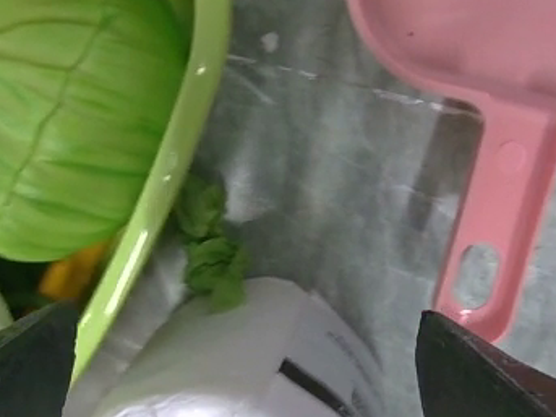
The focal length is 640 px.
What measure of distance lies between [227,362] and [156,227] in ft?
0.146

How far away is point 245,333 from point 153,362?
0.101 feet

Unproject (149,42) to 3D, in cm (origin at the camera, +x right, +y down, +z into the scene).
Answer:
(-3.7, -4.7, 18.5)

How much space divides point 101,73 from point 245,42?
0.275 ft

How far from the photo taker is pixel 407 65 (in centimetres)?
22.0

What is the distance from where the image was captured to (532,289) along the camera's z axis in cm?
25.2

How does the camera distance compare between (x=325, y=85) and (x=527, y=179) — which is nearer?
(x=527, y=179)

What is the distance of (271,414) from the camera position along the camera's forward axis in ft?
0.545

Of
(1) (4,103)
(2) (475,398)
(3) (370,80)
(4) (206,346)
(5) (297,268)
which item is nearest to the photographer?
(2) (475,398)

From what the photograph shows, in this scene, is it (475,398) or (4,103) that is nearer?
(475,398)

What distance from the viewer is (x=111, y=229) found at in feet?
0.635

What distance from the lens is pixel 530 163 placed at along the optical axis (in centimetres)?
21.2

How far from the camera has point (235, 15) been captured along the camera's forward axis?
244 millimetres

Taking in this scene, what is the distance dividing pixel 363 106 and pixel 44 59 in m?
0.121

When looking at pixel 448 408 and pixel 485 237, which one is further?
pixel 485 237

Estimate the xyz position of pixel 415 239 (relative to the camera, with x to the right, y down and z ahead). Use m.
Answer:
(0.055, 0.013, 0.254)

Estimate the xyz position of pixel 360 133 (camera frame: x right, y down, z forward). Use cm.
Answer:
(3.2, -2.8, 24.8)

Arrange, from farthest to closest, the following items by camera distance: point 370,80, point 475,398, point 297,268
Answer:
1. point 297,268
2. point 370,80
3. point 475,398

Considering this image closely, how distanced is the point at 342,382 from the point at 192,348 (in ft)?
0.164

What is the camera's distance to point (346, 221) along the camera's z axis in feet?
0.843

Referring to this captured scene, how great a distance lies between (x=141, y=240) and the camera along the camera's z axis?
0.184m

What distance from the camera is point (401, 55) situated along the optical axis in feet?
0.753

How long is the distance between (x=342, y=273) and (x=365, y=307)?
0.058ft
